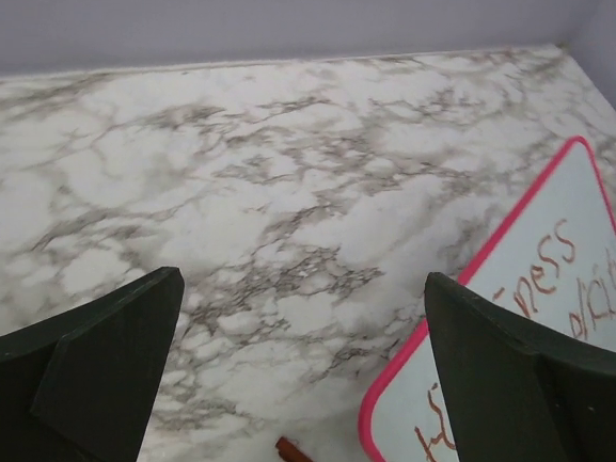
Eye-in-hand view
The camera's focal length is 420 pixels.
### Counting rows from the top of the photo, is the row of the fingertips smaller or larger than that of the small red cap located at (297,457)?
smaller

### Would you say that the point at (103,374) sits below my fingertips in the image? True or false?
true

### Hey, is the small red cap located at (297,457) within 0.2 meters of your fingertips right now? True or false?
false

